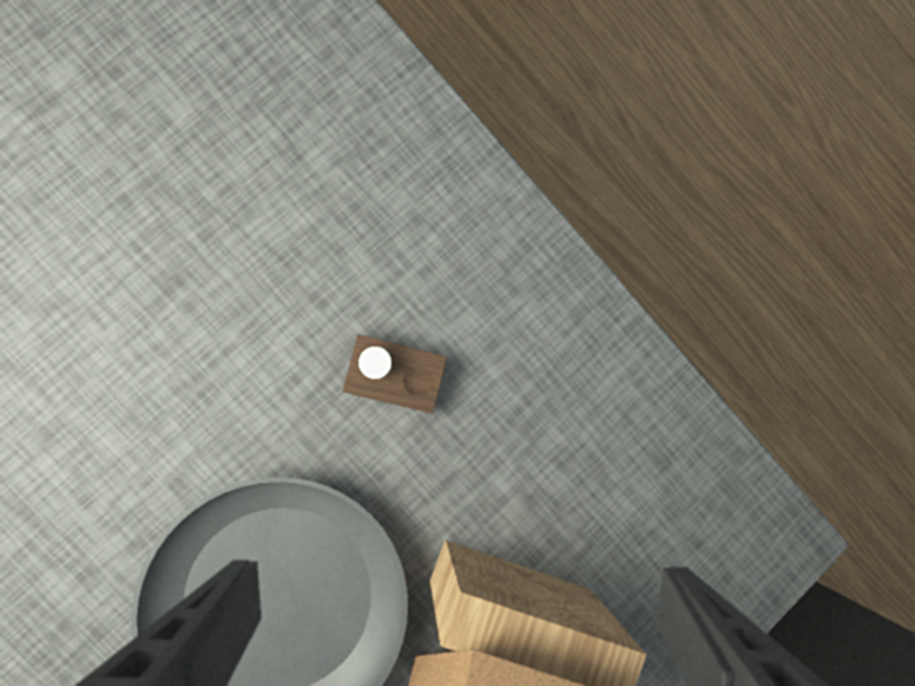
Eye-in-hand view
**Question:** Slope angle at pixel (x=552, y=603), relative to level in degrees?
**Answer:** 90°

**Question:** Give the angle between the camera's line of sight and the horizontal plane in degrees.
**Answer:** 83°

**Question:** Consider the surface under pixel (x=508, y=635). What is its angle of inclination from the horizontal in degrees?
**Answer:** 0°

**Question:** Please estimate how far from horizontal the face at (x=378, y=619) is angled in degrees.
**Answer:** 30°

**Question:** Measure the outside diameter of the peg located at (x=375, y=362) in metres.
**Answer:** 0.02 meters

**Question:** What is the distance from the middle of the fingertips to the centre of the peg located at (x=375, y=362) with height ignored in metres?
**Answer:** 0.07 meters

